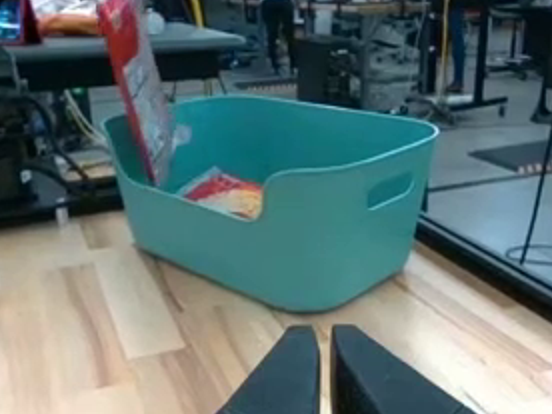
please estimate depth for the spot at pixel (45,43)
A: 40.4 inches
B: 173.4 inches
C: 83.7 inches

A

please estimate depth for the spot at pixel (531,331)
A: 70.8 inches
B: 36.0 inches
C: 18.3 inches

C

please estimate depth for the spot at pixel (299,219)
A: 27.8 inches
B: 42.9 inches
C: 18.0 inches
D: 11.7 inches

C

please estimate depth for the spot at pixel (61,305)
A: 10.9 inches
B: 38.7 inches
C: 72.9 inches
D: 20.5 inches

D

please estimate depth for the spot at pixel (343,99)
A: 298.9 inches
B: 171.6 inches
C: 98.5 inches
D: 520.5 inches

B

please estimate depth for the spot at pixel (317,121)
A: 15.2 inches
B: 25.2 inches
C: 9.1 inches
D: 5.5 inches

B

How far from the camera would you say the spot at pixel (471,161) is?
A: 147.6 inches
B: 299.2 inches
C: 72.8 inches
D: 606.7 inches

A

